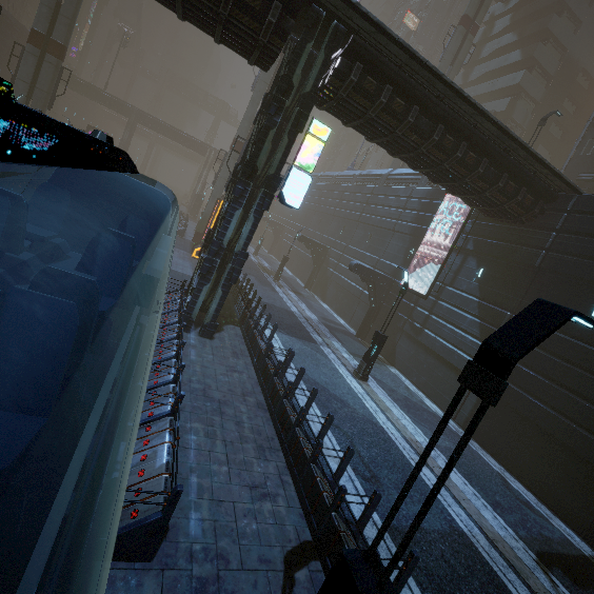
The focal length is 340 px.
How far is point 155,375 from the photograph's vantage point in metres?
8.58

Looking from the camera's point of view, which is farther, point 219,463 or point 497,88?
point 497,88

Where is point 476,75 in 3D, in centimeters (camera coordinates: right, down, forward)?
(2275, -2809, 4099)

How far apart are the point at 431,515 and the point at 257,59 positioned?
15.4 m

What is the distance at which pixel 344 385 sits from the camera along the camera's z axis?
1486cm

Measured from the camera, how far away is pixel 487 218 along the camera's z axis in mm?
18507

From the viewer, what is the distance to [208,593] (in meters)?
5.10

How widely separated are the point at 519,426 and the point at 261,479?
39.4 feet

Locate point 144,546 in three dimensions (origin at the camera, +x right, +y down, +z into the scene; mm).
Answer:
(-2168, 3544, 5026)

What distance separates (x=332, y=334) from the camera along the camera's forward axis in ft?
73.3

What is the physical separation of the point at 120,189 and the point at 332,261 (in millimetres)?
27836

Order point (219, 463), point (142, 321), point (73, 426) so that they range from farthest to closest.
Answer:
point (219, 463), point (142, 321), point (73, 426)

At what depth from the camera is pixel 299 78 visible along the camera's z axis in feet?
43.9

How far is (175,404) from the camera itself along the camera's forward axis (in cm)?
700

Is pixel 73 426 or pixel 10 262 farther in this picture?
pixel 73 426

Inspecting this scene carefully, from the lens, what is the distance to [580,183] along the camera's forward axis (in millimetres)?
25457

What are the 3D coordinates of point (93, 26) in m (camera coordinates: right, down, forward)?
(-43.55, -57.92, 69.97)

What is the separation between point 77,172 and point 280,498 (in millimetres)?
7622

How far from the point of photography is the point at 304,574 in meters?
6.02

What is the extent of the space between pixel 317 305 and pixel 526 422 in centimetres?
1773

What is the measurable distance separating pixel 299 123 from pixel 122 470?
1105 cm

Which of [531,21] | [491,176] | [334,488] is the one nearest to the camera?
[334,488]

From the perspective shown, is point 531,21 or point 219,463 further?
point 531,21
